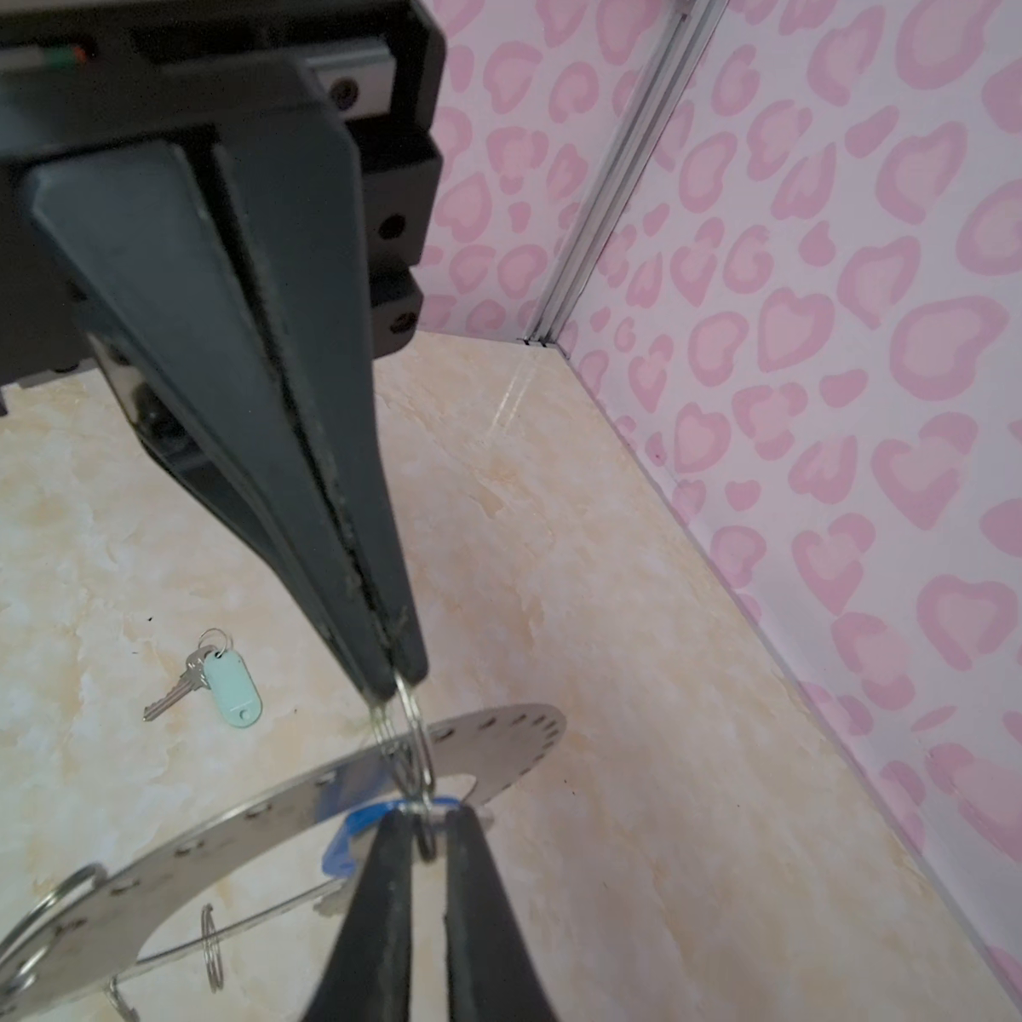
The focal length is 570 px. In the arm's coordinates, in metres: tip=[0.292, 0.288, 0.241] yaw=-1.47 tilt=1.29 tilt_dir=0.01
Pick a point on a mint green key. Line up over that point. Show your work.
Mint green key: at (225, 672)
Where the gripper would land: (430, 840)
Gap right in the image ≈ -0.057 m
Gap up in the image ≈ 0.153 m
Image right, in the arm's axes = (cos(yaw), sin(yaw)) = (cos(-1.47), sin(-1.47)) = (0.101, -0.995)
Image up, in the arm's axes = (-sin(yaw), cos(yaw)) = (0.995, 0.101)
Move = gap right × image right + gap up × image up = -0.057 × (0.101, -0.995) + 0.153 × (0.995, 0.101) = (0.146, 0.072) m
Target = tip + move = (0.292, 0.288) + (0.146, 0.072) = (0.438, 0.360) m
Distance to move = √(0.146² + 0.072²) = 0.163 m
Lined up to begin with (within 0.02 m)? 0.163 ≥ 0.02, so no
